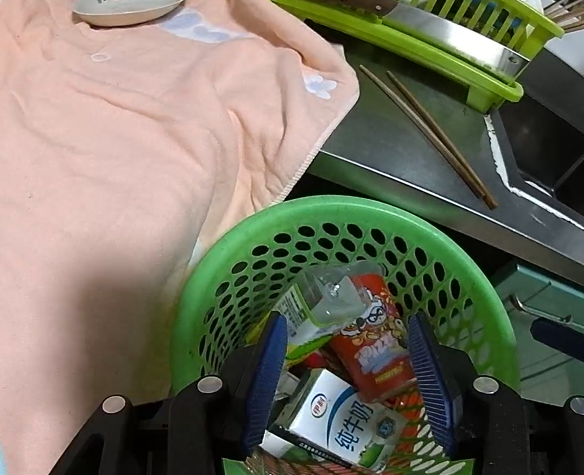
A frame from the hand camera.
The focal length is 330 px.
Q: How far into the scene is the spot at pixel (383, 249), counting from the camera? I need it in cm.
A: approx. 31.9 cm
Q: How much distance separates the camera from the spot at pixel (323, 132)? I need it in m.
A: approx. 0.283 m
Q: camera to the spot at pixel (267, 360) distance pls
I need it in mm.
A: approx. 97 mm
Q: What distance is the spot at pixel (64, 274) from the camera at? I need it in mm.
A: approx. 167 mm
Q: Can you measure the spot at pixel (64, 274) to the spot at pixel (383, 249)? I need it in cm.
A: approx. 27.4 cm
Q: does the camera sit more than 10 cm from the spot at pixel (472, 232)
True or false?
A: true
